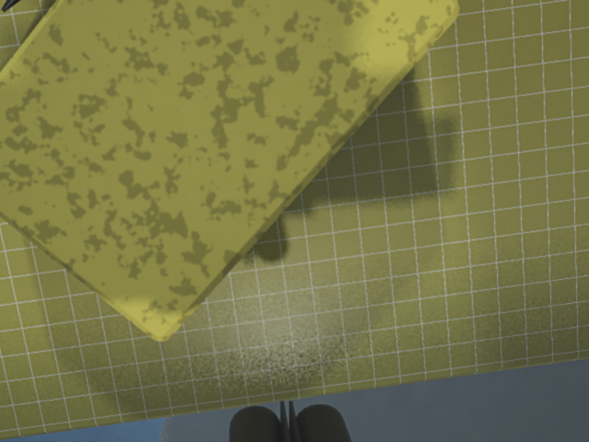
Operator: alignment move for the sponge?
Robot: left: 2.4 centimetres; up: 6.1 centimetres
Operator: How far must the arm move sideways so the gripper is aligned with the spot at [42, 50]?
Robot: left: 5.3 centimetres
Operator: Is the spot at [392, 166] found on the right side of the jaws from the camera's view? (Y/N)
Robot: Y
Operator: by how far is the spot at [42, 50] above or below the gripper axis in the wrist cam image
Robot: up: 7.9 centimetres
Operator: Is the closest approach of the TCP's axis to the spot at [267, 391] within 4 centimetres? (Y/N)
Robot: Y
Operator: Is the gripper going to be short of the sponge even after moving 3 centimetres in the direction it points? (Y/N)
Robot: N
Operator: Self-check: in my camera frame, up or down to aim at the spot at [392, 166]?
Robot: up
